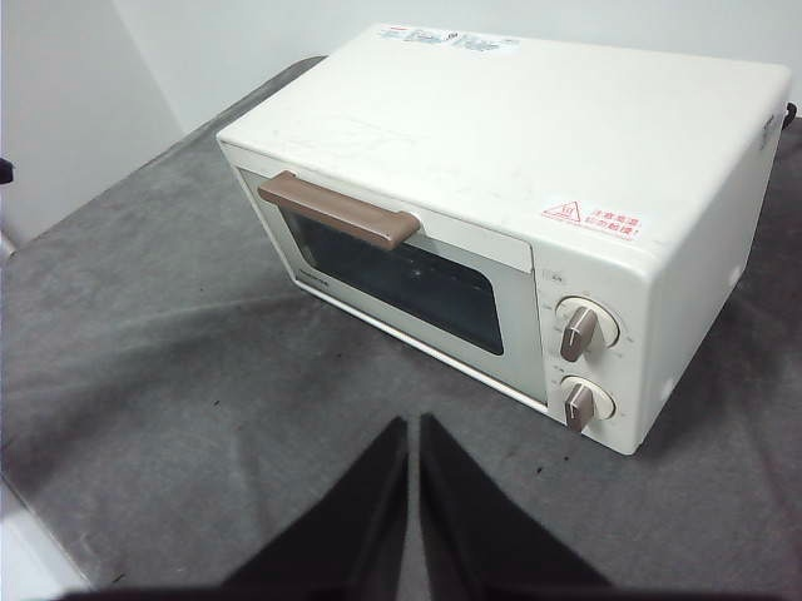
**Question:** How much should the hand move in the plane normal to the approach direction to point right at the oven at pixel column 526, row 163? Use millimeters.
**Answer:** right 70 and up 25

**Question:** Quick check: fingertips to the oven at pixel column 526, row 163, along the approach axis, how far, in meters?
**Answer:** 0.246

